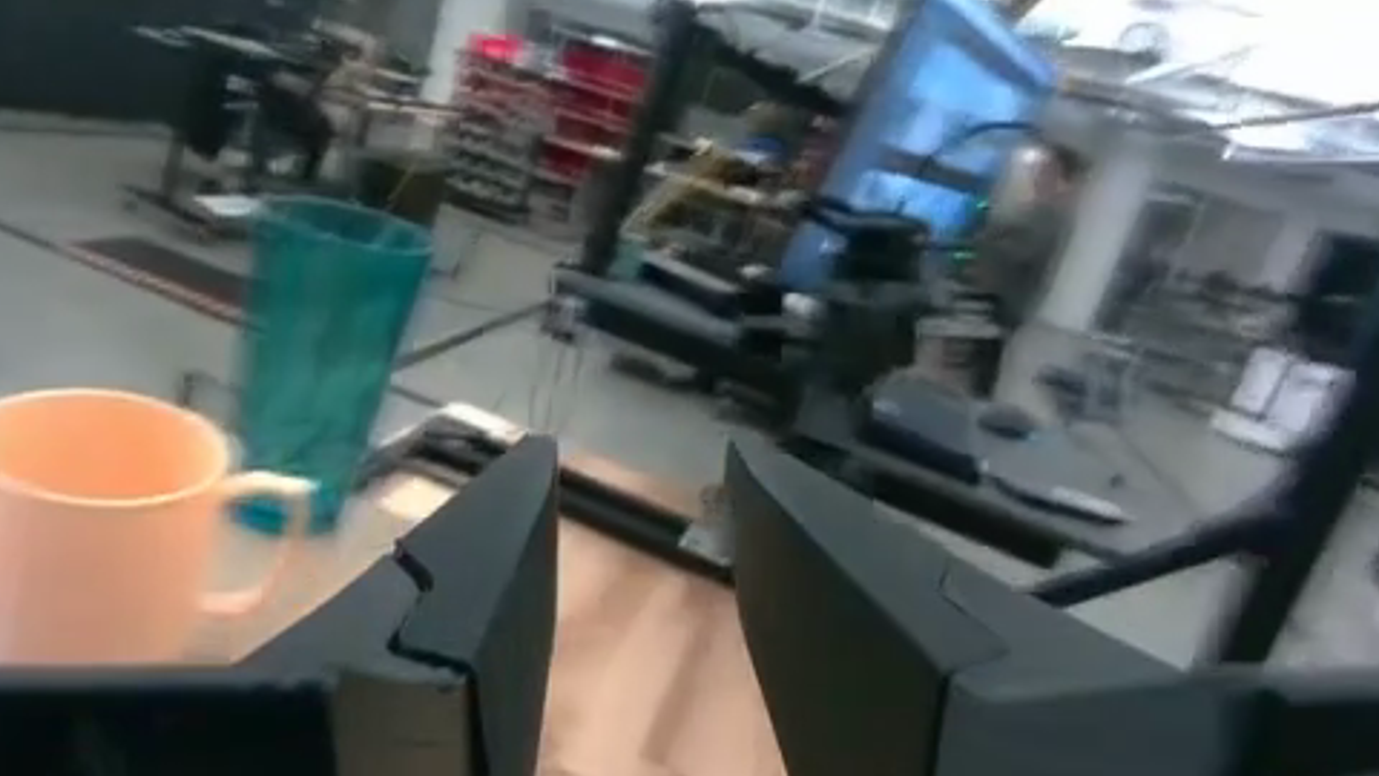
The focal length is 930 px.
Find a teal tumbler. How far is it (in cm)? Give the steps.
Position in the image: (337, 257)
Opposite edges: (241, 334), (385, 383)
Size in pixels = √((385 − 241)² + (383 − 334)²) = 152 px
True size ≈ 7.2 cm
Depth = focal length × true size ÷ size in pixels = 930 × 7.2 ÷ 152 = 44.1 cm
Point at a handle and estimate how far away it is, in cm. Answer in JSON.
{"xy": [216, 607], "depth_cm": 35.9}
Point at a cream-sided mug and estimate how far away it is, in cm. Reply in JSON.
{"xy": [122, 452], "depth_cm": 34.5}
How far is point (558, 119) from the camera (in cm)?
464.0
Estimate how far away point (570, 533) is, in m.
0.798
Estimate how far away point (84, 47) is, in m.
4.211
